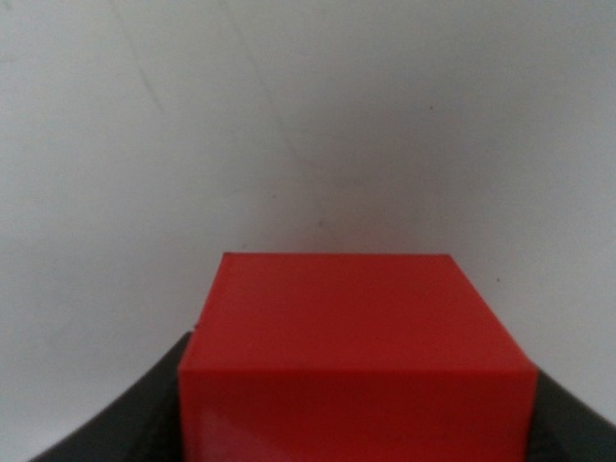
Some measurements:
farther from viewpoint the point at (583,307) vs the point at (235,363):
the point at (583,307)
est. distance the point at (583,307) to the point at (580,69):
6 cm
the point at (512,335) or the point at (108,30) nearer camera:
the point at (108,30)
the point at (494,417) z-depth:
8 cm
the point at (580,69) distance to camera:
14 cm
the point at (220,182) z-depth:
14 cm
